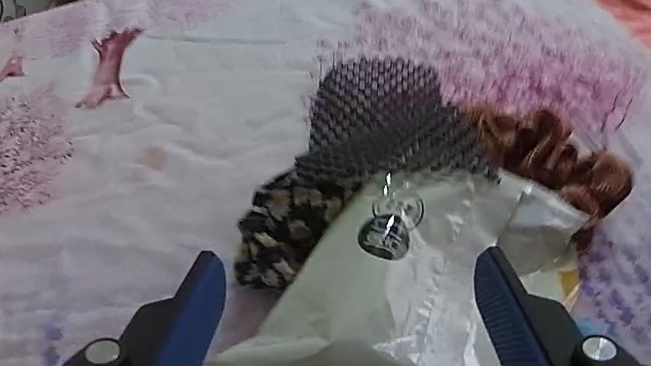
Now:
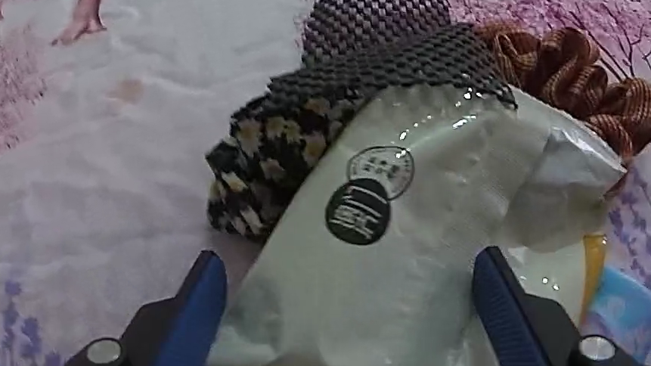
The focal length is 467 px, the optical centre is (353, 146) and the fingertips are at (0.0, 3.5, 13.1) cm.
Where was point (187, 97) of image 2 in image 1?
[207, 167]
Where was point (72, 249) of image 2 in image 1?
[109, 301]
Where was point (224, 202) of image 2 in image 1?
[255, 258]
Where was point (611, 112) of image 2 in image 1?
[580, 182]
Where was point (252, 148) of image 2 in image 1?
[281, 213]
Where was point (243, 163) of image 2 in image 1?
[272, 226]
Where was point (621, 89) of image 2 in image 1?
[589, 162]
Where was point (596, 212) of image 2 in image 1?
[568, 254]
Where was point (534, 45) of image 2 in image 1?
[513, 126]
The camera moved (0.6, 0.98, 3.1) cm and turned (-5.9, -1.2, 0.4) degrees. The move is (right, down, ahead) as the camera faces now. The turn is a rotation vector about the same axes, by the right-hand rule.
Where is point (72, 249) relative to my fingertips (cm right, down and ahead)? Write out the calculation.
Same point in image 1: (109, 301)
Lens distortion: too large to triangulate
Depth ≈ 15.4 cm
Right of the camera ≈ -10.9 cm
Down from the camera ≈ 4.0 cm
From the fingertips = (right, down, depth) − fingertips = (-10.9, 4.0, 15.4) − (0.0, 3.5, 13.1) = (-10.9, 0.5, 2.3) cm
Between the fingers? no
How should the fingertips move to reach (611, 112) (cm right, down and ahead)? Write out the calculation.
Same point in image 1: (580, 182)
Lens distortion: too large to triangulate
Depth ≈ 17.0 cm
Right of the camera ≈ 10.6 cm
Down from the camera ≈ -1.4 cm
From the fingertips = (right, down, depth) − fingertips = (10.6, -1.4, 17.0) − (0.0, 3.5, 13.1) = (10.6, -4.9, 3.9) cm
Between the fingers? no
